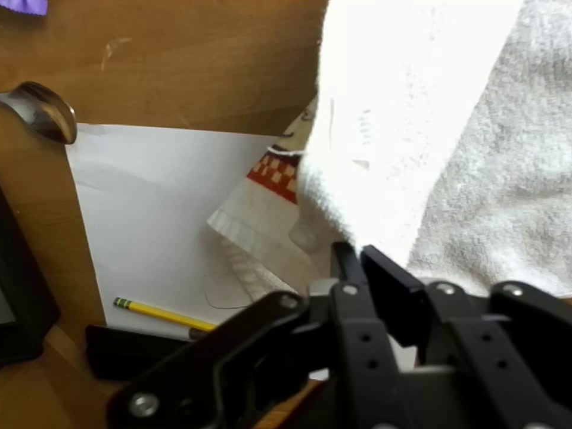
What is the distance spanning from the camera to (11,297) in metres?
0.34

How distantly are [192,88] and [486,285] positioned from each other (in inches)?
9.56

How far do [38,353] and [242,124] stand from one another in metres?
0.26

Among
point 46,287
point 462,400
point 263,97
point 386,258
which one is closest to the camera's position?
point 462,400

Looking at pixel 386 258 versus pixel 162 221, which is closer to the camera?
pixel 386 258

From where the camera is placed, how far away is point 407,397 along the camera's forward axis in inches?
3.30

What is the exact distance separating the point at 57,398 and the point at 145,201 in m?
0.27

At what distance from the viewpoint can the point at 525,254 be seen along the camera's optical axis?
0.961 feet

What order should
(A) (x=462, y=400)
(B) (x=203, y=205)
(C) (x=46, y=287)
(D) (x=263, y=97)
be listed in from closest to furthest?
(A) (x=462, y=400), (D) (x=263, y=97), (B) (x=203, y=205), (C) (x=46, y=287)

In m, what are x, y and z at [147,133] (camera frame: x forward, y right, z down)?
(0.314, -0.100, -0.058)

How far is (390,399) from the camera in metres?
0.08

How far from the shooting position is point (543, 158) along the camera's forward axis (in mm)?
260

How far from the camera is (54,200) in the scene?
14.23 inches

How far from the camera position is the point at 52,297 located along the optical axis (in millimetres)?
403

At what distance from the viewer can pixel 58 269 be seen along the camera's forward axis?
0.40 metres

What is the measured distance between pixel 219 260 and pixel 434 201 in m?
0.17

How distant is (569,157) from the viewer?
0.843ft

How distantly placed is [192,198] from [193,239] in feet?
0.12

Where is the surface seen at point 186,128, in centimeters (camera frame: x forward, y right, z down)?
(30.5, -7.0, -6.0)

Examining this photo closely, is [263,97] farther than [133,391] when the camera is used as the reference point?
Yes

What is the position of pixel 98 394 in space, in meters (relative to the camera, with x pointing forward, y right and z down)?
(0.439, -0.189, 0.182)

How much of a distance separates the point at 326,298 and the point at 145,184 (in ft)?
0.79

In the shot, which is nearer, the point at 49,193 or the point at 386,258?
the point at 386,258
